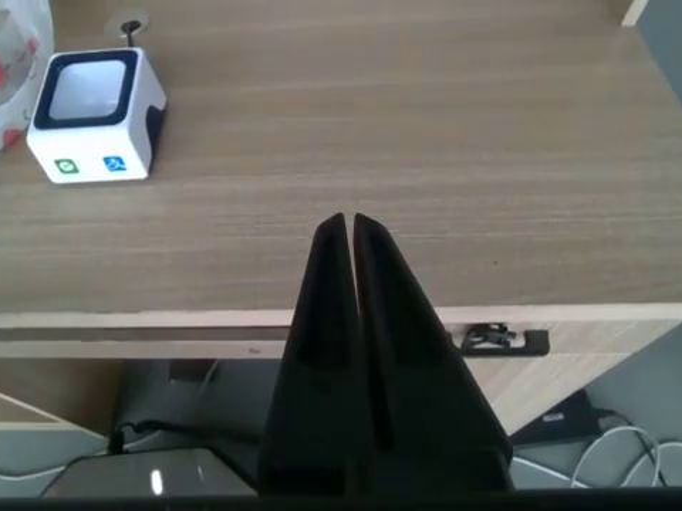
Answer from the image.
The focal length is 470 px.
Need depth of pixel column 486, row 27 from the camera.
55cm.
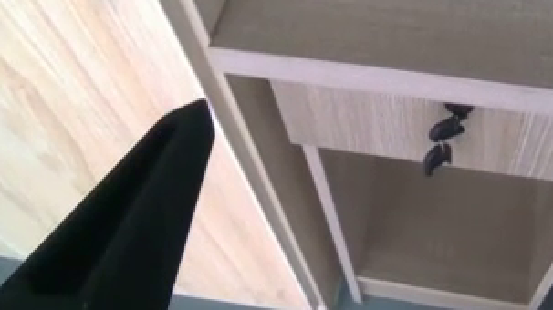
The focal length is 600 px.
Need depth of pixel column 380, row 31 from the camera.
41cm.
